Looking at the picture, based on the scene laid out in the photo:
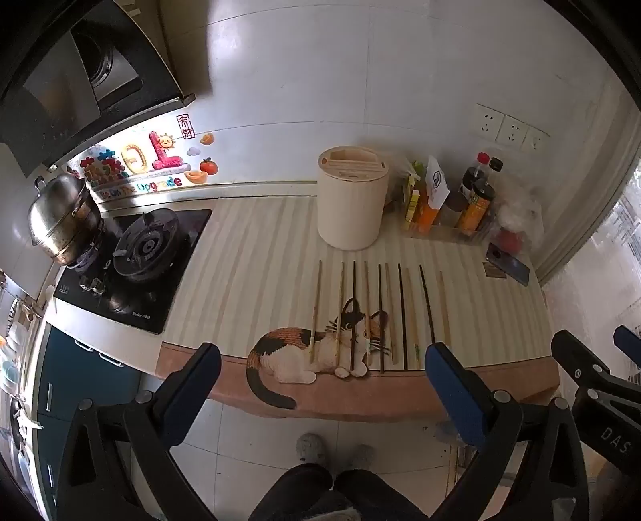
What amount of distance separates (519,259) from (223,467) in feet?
4.98

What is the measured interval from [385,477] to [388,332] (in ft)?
3.11

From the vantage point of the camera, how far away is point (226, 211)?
2.255ft

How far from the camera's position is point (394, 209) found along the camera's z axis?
0.65 metres

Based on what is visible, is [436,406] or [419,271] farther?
[419,271]

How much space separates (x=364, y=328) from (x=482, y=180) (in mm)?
455

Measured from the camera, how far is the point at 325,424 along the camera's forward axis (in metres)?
1.02

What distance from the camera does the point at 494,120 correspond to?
0.41 m

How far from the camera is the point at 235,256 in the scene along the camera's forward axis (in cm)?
59.4

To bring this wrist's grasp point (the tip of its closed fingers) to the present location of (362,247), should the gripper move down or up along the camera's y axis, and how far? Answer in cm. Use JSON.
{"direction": "up", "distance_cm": 9.3}

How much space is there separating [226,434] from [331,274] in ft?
3.39

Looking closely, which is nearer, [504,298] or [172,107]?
[172,107]

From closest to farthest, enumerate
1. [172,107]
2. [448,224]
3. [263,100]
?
1. [172,107]
2. [263,100]
3. [448,224]

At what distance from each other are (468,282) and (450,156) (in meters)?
0.33

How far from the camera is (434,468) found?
0.84m

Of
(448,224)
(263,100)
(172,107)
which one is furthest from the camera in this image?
(448,224)

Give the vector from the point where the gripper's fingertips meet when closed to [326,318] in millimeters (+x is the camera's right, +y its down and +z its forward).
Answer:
(7, 62, 369)

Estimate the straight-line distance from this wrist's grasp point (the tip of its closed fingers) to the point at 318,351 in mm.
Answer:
353

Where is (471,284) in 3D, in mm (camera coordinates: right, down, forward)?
(371, 31, 534)

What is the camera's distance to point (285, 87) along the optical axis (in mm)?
436

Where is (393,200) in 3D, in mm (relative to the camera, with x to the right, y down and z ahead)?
(192, -193, 634)

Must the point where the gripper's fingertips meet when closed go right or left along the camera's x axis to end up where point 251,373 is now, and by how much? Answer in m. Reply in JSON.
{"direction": "left", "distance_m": 0.140}

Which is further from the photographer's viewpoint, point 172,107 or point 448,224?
point 448,224

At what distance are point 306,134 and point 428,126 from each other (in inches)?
11.98

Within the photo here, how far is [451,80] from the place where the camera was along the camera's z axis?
36.3 cm

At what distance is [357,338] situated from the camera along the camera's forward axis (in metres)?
0.48

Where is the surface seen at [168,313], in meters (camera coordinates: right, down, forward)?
(-0.373, 0.100, 0.505)
